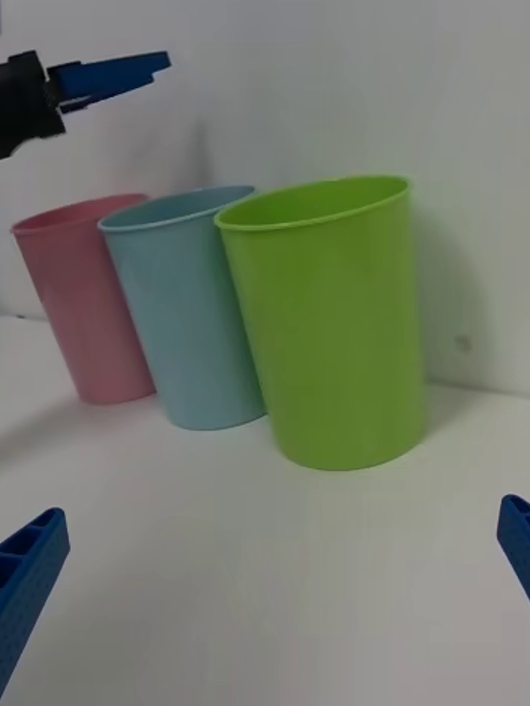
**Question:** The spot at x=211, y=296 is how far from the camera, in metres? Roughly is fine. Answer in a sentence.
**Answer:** Seen from the camera, the spot at x=211, y=296 lies at a depth of 0.55 metres.

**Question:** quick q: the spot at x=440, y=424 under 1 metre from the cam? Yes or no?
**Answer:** Yes

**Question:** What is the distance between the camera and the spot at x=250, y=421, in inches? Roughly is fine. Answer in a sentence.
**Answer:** Seen from the camera, the spot at x=250, y=421 lies at a depth of 25 inches.

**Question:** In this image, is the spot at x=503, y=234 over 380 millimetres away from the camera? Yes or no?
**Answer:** Yes

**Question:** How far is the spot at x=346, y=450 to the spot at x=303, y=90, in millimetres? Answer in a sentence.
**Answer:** distance from the spot at x=346, y=450 to the spot at x=303, y=90 is roughly 346 millimetres

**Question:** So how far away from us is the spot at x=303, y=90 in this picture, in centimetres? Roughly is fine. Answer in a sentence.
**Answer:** From the viewpoint of this photo, the spot at x=303, y=90 is 57 centimetres away.

